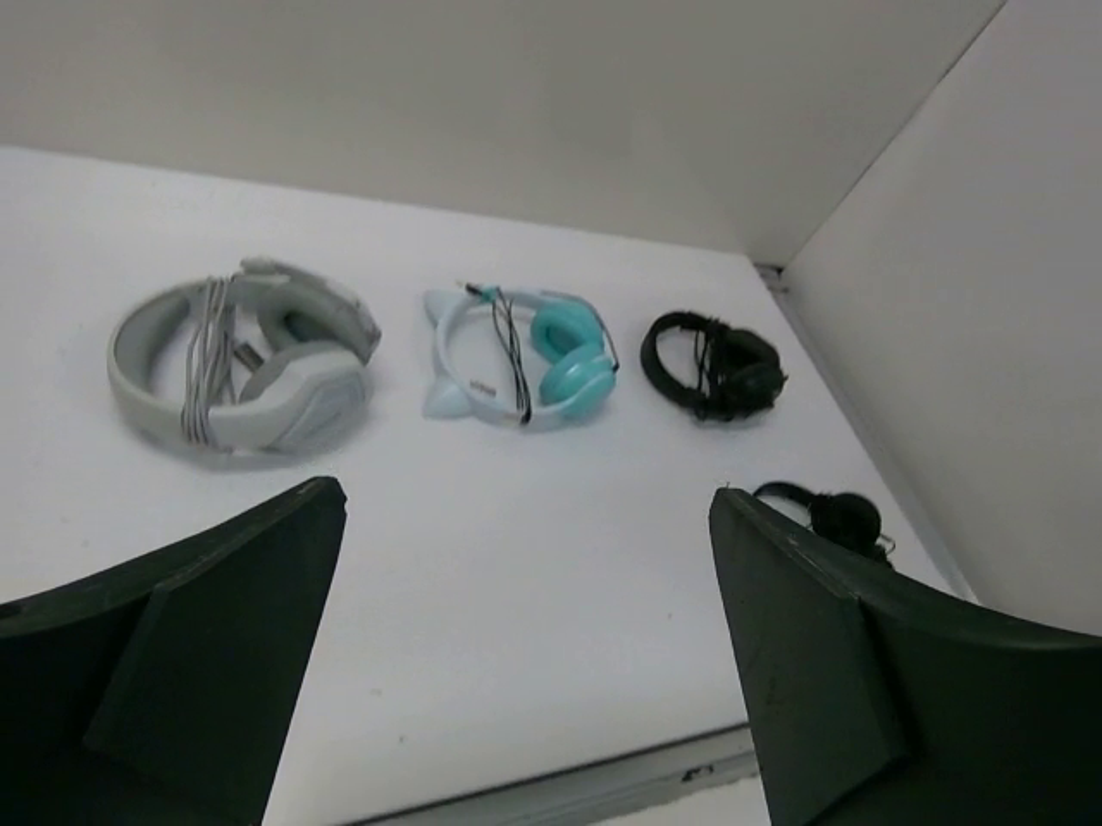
Edge to edge, the black headphones @ (741, 379) spans 7.1 inches.
The black headphones @ (741, 379) is at a depth of 32.9 inches.
